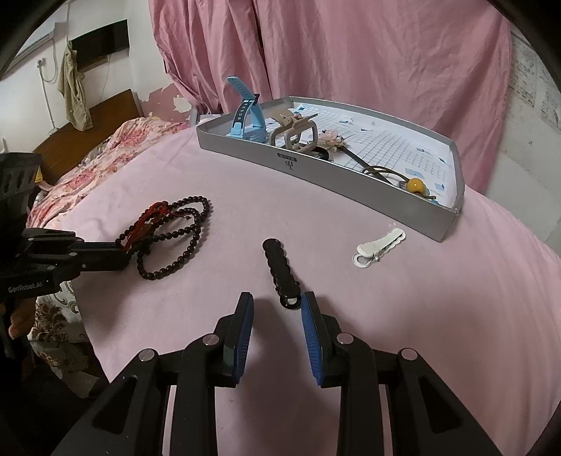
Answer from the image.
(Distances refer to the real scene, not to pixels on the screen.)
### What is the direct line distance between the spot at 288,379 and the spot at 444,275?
0.134 m

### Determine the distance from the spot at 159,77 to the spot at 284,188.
2.041 m

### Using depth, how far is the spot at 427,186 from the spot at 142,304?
0.302 m

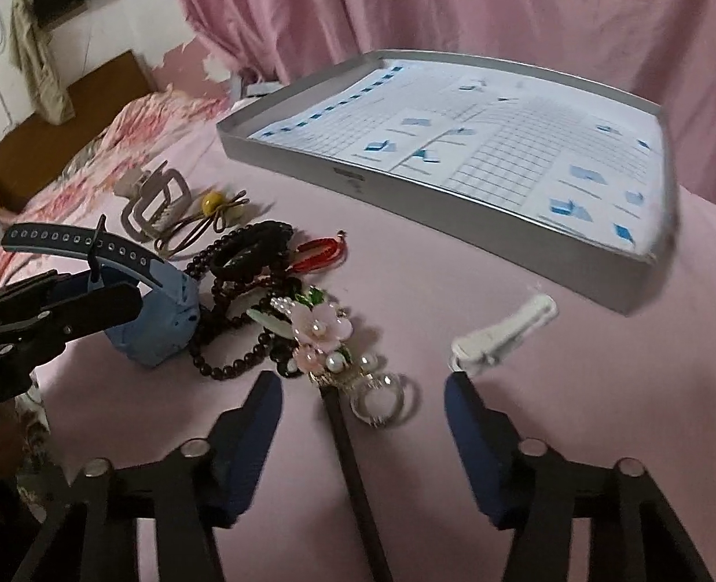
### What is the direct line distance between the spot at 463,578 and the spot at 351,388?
0.085 m

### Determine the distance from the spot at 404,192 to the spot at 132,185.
0.211 m

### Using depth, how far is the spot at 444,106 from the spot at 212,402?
0.297 m

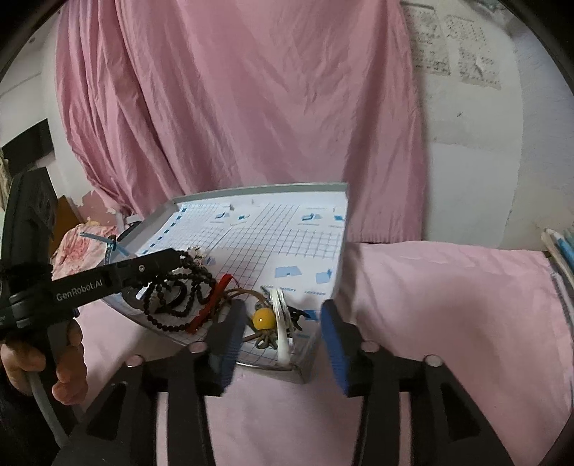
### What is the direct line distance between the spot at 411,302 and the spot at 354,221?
0.660 m

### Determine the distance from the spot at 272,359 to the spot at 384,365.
0.101 m

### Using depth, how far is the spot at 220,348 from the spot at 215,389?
0.017 m

